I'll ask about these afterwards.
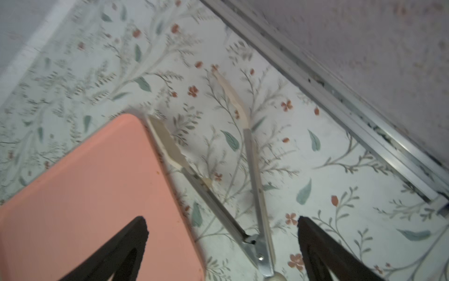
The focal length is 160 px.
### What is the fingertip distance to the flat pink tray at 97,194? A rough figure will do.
27 cm.

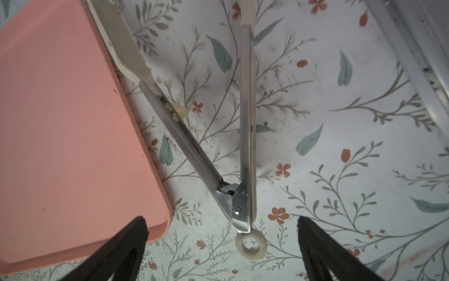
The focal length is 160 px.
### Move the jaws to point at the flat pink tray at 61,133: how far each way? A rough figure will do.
20 cm to the left, then 0 cm up.

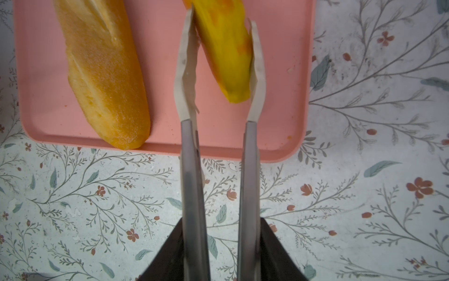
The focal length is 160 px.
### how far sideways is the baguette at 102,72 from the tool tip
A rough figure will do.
11 cm to the left.

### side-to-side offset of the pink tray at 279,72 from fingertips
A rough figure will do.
6 cm to the right.

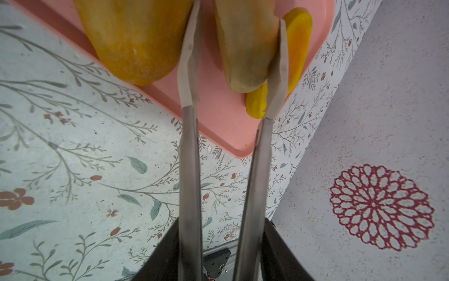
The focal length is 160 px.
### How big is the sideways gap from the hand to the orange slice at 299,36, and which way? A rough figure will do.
9 cm to the right.

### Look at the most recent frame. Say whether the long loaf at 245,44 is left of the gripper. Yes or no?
No.

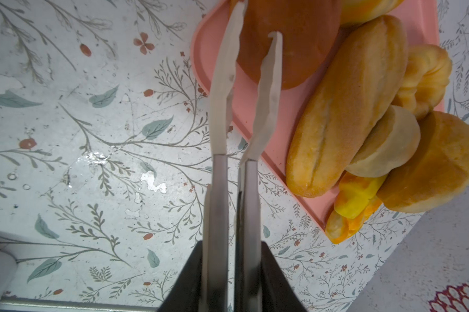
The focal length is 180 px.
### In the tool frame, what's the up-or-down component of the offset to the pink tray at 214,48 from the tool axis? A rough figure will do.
9 cm up.

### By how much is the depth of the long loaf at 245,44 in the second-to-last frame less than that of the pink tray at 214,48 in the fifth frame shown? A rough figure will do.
5 cm.

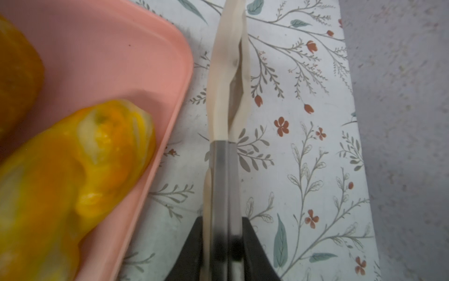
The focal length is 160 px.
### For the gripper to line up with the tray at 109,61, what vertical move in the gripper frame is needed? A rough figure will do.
8 cm up.

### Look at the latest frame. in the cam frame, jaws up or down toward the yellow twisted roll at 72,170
Up.

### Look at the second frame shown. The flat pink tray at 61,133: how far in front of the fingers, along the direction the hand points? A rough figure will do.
12 cm.

